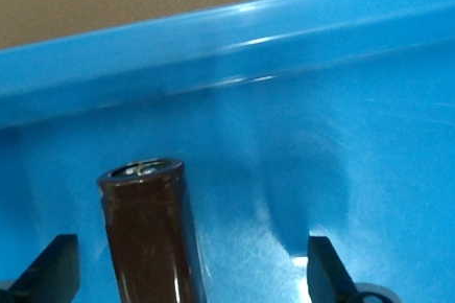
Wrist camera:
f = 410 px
If you stood in front of the camera, facing it, which way, right or left, would you turn your head to look straight at the blue tray seen at (368, 113)?
A) right B) left
-> B)
Tapping the dark brown capacitor on its left edge sends it which way, toward the centre or away from the centre of the image?
A) away from the centre B) toward the centre
-> B)
If this photo were flipped horizontally, which side would the dark brown capacitor be on, right or left?
A) right B) left
-> A)
